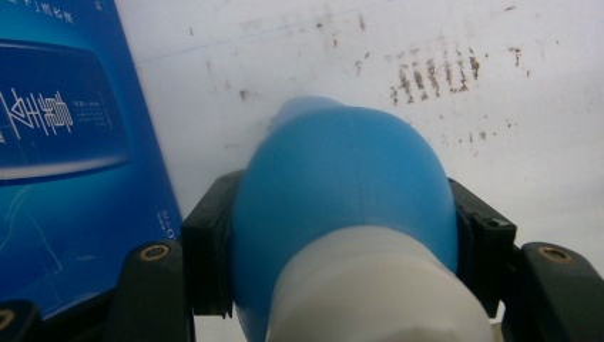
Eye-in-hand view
3D distance between the box wall located at (64, 143) and the blue bottle located at (342, 177): 13.9 cm
the box wall located at (64, 143) distance from lens: 14.3 cm
the blue bottle located at (342, 177) vs point (187, 52) farther: point (187, 52)
point (430, 67) to point (497, 22) straight line: 5.9 cm
farther of point (553, 241) and point (247, 76): point (553, 241)
point (86, 160) compared to point (430, 67), nearer: point (86, 160)
depth reading for point (497, 22): 23.3 cm
